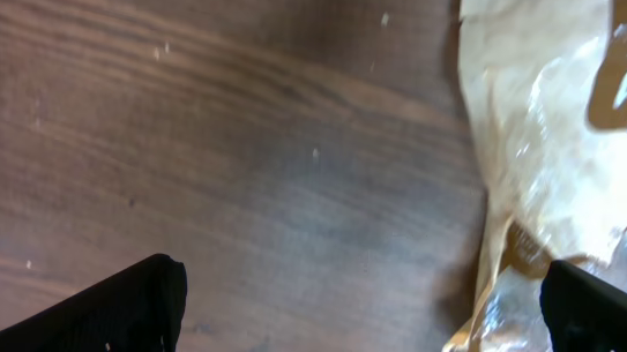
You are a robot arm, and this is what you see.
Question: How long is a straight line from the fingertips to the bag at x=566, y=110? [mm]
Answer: 85 mm

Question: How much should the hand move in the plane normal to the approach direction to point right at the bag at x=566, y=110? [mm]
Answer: 68 mm right, 30 mm up

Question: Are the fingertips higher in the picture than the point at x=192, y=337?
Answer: yes

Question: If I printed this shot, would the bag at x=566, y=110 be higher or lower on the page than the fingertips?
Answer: higher

